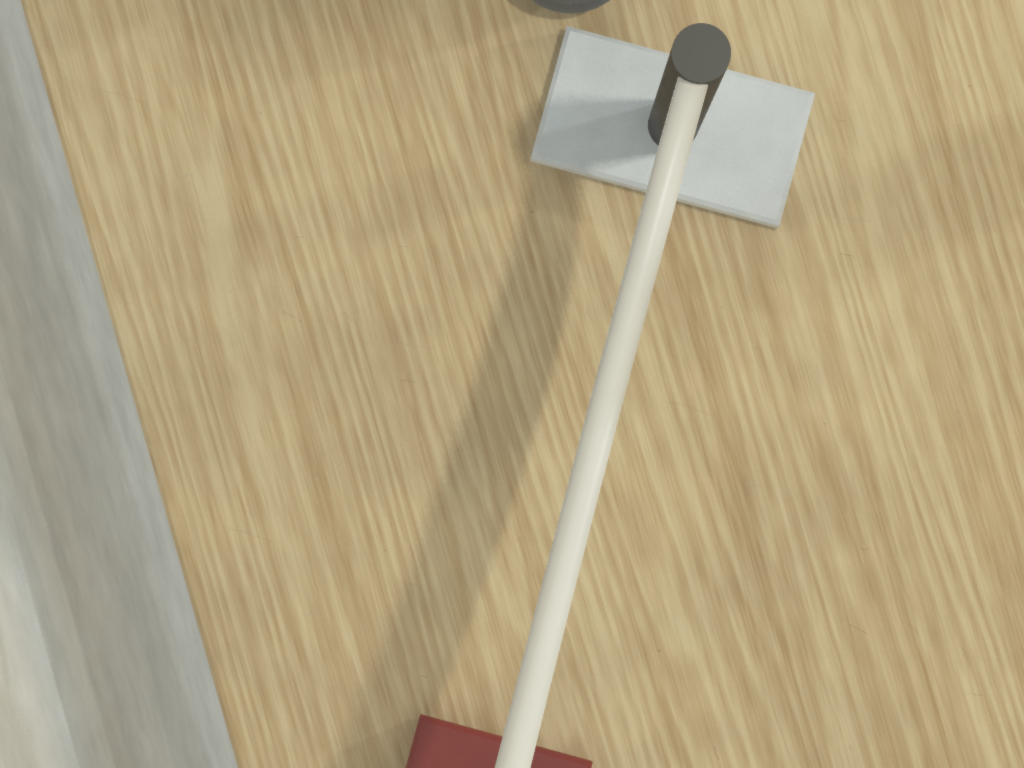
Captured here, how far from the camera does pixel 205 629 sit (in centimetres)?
145.5

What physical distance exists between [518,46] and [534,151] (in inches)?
1.98

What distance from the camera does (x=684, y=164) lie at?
4.092 ft

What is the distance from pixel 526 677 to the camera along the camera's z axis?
3.757ft

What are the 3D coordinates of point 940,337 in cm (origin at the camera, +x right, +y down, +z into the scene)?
(18.7, -2.0, 146.1)

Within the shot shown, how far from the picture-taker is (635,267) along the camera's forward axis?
123.9 cm

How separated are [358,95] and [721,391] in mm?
205

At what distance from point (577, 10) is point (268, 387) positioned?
8.33 inches

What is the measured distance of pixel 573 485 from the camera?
120.3 cm

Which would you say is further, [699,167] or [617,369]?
[699,167]

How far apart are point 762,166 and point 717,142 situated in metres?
0.022

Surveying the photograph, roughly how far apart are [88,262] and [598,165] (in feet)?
2.481

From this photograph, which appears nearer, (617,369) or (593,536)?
(617,369)

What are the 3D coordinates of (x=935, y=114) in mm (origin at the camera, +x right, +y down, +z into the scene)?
(185, -118, 1465)

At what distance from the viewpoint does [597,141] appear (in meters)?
1.450

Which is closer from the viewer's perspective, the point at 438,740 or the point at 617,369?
the point at 617,369

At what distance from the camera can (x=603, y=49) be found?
145.2 cm

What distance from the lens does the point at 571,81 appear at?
4.760ft

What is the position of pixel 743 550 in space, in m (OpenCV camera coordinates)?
(0.101, 0.072, 1.456)

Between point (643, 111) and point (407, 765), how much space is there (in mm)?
300

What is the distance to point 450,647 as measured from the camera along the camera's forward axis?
4.772 feet
